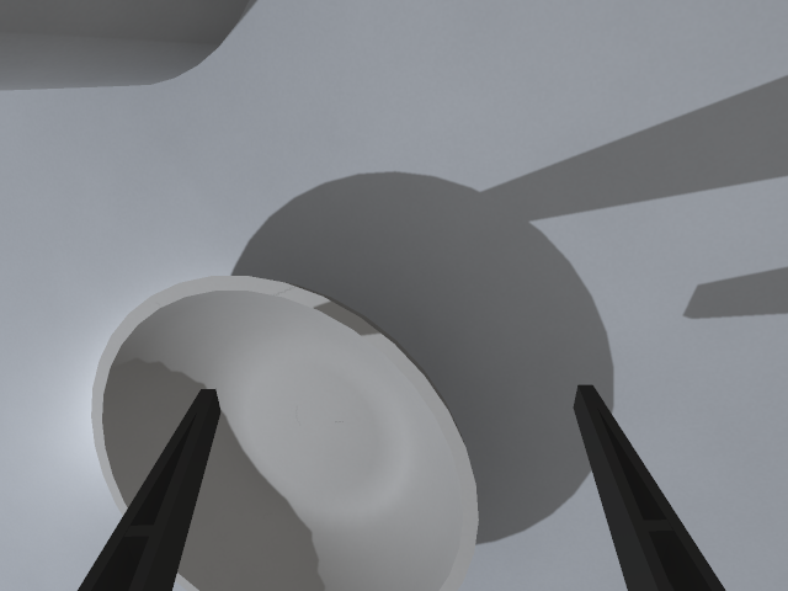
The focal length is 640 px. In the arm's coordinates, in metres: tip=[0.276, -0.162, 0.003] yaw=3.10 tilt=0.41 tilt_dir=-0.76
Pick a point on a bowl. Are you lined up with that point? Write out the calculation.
Bowl: pixel (289, 441)
Spot straight below the gripper: (410, 377)
Error right in the image: about -0.037 m
Error up in the image: about -0.032 m
Image right, in the arm's axes = (cos(yaw), sin(yaw)) = (cos(3.10), sin(3.10)) = (-0.999, 0.042)
Image up, in the arm's axes = (-sin(yaw), cos(yaw)) = (-0.042, -0.999)
Move = error right * image right + error up * image up = -0.037 * (-0.999, 0.042) + (-0.032) * (-0.042, -0.999) = (0.038, 0.030) m
New position = tip + move = (0.276, -0.162) + (0.038, 0.030) = (0.314, -0.132) m
Length of the move = sqrt(0.038^2 + 0.030^2) = 0.048 m
Lined up (within 0.02 m)? 0.048 >= 0.02, so no
